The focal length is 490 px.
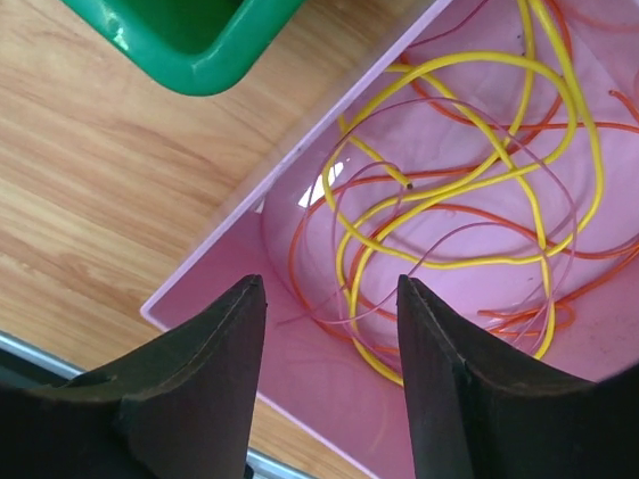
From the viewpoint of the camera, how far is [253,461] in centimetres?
32.2

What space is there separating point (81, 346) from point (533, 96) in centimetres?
27.2

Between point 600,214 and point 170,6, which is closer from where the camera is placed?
point 170,6

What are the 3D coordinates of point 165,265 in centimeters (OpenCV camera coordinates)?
(-7.8, 1.3, 25.1)

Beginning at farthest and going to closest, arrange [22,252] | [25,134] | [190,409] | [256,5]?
[22,252]
[25,134]
[256,5]
[190,409]

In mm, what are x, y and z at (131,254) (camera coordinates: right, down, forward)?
(-95, 7, 250)

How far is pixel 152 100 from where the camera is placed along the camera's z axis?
207 mm

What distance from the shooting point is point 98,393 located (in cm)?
6.3

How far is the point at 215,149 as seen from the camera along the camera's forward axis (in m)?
0.21

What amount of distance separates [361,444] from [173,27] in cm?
16.8

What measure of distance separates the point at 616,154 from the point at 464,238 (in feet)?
0.22

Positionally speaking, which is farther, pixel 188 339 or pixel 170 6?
pixel 170 6

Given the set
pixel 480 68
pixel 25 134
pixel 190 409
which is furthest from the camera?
pixel 25 134

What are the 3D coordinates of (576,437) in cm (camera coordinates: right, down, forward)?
(2.4, 1.8, 4.5)

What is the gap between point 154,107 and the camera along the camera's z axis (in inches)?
8.20

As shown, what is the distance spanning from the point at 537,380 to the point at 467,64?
0.14 metres

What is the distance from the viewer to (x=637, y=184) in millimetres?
194

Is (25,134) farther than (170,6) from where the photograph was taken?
Yes

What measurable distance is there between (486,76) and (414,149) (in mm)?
39

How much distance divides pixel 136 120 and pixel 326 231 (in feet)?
0.32

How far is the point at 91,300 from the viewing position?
0.27 meters

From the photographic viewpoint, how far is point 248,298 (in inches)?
4.91

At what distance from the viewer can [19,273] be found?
26.6 cm
